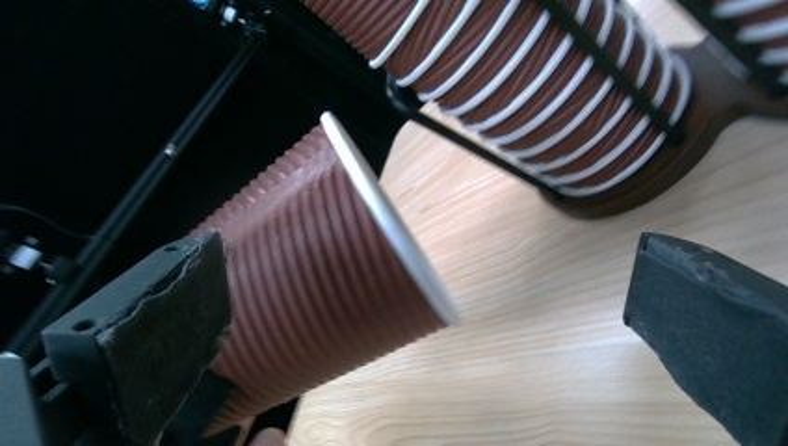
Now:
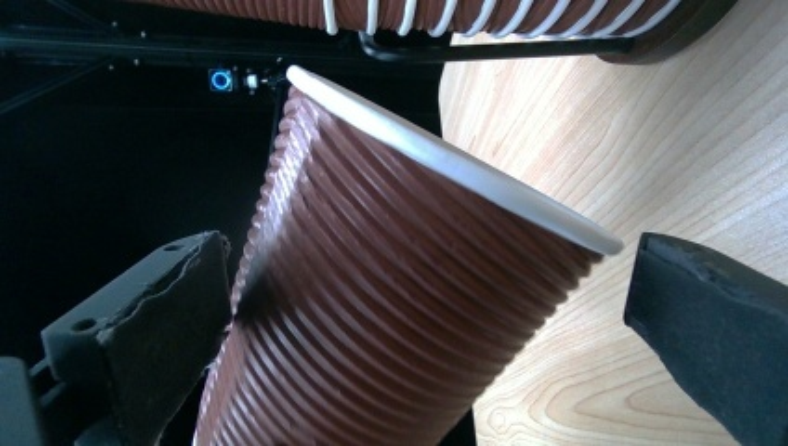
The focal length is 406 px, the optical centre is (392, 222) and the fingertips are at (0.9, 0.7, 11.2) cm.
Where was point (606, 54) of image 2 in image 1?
[545, 192]
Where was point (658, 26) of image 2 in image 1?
[583, 198]
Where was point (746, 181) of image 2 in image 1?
[586, 325]
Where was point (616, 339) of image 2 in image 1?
[452, 399]
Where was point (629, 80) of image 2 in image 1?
[548, 218]
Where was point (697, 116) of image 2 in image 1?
[579, 268]
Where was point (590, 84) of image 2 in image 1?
[522, 204]
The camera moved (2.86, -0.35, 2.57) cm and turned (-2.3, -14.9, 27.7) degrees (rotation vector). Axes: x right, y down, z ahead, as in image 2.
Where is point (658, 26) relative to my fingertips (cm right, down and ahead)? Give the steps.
Same point in image 1: (583, 198)
Lens distortion: small
Corrected for the turn = (583, 198) rotated by (2.3, 14.9, -27.7) degrees = (685, 47)
Disparity in x = 685 - 658 = 27 px
Pixels from centre = 685 - 392 = 293 px
Depth = (focal length * move right - pixels from centre * move ahead) / disparity = (406 * 2.86 - 293 * 2.57) / 27 = (1161.16 - 753.01) / 27 = 408.15 / 27 = 15.1 cm
Right of the camera: about 10.0 cm
Down from the camera: about -7.4 cm
From the fingertips = (right, down, depth) - fingertips = (10.0, -7.4, 15.1) - (0.9, 0.7, 11.2) = (9.1, -8.1, 3.9) cm
Between the fingers? no
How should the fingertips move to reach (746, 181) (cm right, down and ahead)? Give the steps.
Same point in image 1: (586, 325)
Lens distortion: small
Corrected for the turn = (586, 325) rotated by (2.3, 14.9, -27.7) degrees = (762, 177)
Disparity in x = 762 - 746 = 16 px
Pixels from centre = 762 - 392 = 370 px
Depth = (focal length * move right - pixels from centre * move ahead) / disparity = (406 * 2.86 - 370 * 2.57) / 16 = (1161.16 - 950.9) / 16 = 210.26 / 16 = 13.1 cm
Right of the camera = (x - centre x) * depth / focal length = (746 - 392) * 13.1 / 406 = 11.4 cm
Down from the camera = (y - centre y) * depth / focal length = (181 - 222) * 13.1 / 406 = -1.3 cm
From the fingertips = (right, down, depth) - fingertips = (11.4, -1.3, 13.1) - (0.9, 0.7, 11.2) = (10.5, -2.0, 1.9) cm
Between the fingers? no
